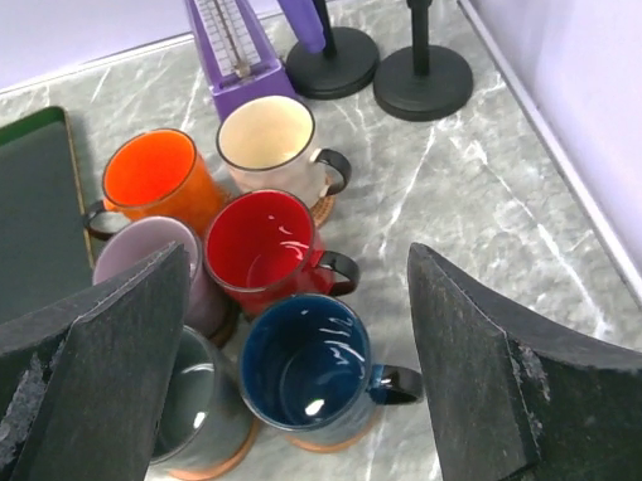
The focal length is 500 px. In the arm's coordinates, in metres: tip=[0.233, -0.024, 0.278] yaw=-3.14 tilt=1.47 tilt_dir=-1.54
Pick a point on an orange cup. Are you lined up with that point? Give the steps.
Orange cup: at (155, 176)
Where the gripper would land if it went straight down: (386, 417)
Gap right in the picture ≈ -0.210 m
Gap up in the picture ≈ 0.220 m
Picture right, in the arm's axes = (cos(yaw), sin(yaw)) = (cos(-3.14), sin(-3.14)) = (-1.000, -0.002)
Picture up, in the arm's axes = (-sin(yaw), cos(yaw)) = (0.002, -1.000)
Move = gap right × picture right + gap up × picture up = -0.210 × (-1.000, -0.002) + 0.220 × (0.002, -1.000) = (0.210, -0.220) m
New position = tip + move = (0.233, -0.024) + (0.210, -0.220) = (0.443, -0.244) m
Distance to move = √(0.210² + (-0.220)²) = 0.304 m
Lined up (within 0.02 m)? 0.304 ≥ 0.02, so no
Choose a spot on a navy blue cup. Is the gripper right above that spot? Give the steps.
Navy blue cup: at (312, 382)
Where the gripper would land if it went straight down: (386, 417)
Gap right in the picture ≈ -0.054 m
Gap up in the picture ≈ 0.024 m
Picture right, in the arm's axes = (cos(yaw), sin(yaw)) = (cos(-3.14), sin(-3.14)) = (-1.000, -0.002)
Picture up, in the arm's axes = (-sin(yaw), cos(yaw)) = (0.002, -1.000)
Move = gap right × picture right + gap up × picture up = -0.054 × (-1.000, -0.002) + 0.024 × (0.002, -1.000) = (0.054, -0.024) m
New position = tip + move = (0.233, -0.024) + (0.054, -0.024) = (0.287, -0.048) m
Distance to move = √(0.054² + (-0.024)²) = 0.059 m
Lined up (within 0.02 m)? 0.059 ≥ 0.02, so no
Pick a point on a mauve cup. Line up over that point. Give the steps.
Mauve cup: at (211, 315)
Where the gripper would land if it went straight down: (386, 417)
Gap right in the picture ≈ -0.132 m
Gap up in the picture ≈ 0.073 m
Picture right, in the arm's axes = (cos(yaw), sin(yaw)) = (cos(-3.14), sin(-3.14)) = (-1.000, -0.002)
Picture up, in the arm's axes = (-sin(yaw), cos(yaw)) = (0.002, -1.000)
Move = gap right × picture right + gap up × picture up = -0.132 × (-1.000, -0.002) + 0.073 × (0.002, -1.000) = (0.132, -0.073) m
New position = tip + move = (0.233, -0.024) + (0.132, -0.073) = (0.365, -0.097) m
Distance to move = √(0.132² + (-0.073)²) = 0.151 m
Already lined up (within 0.02 m)? 0.151 ≥ 0.02, so no
